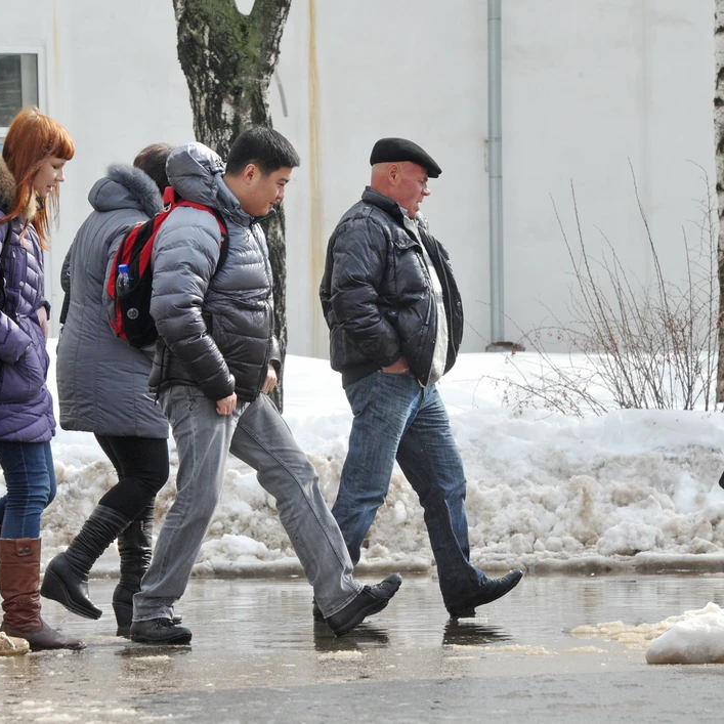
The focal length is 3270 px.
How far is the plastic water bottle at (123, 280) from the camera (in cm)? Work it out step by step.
Endpoints: (123, 263), (122, 296)
Real size ≈ 11.6 cm
Size in pixels = sqrt((123 - 122)^2 + (296 - 263)^2) = 33 px
Depth = focal length * real size / size in pixels = 3270 * 11.6 / 33 = 1149.5 cm
